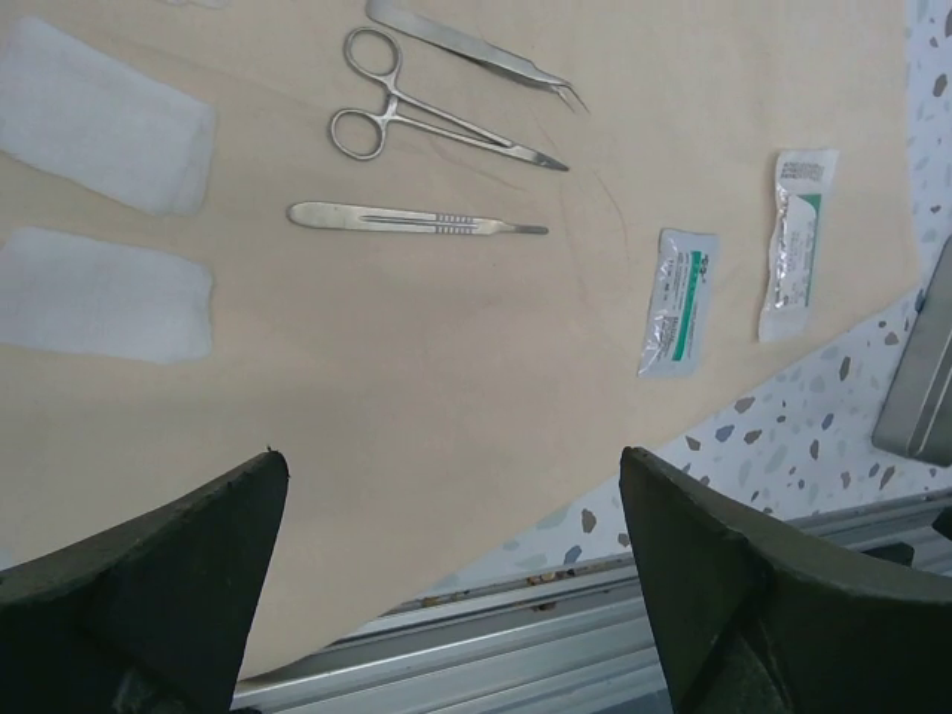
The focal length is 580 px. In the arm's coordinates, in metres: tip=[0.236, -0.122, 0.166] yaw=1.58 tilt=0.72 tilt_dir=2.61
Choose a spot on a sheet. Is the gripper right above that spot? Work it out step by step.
Sheet: at (444, 386)
Going straight down, the gripper lands at: (335, 343)
Error right in the image ≈ 0.058 m
Error up in the image ≈ -0.028 m
Image right, in the arm's axes = (cos(yaw), sin(yaw)) = (cos(1.58), sin(1.58)) = (-0.009, 1.000)
Image up, in the arm's axes = (-sin(yaw), cos(yaw)) = (-1.000, -0.009)
Move = error right × image right + error up × image up = 0.058 × (-0.009, 1.000) + (-0.028) × (-1.000, -0.009) = (0.027, 0.058) m
Goal = tip + move = (0.236, -0.122) + (0.027, 0.058) = (0.263, -0.064) m
Distance to move = √(0.027² + 0.058²) = 0.064 m
Lined up (within 0.02 m)? 0.064 ≥ 0.02, so no
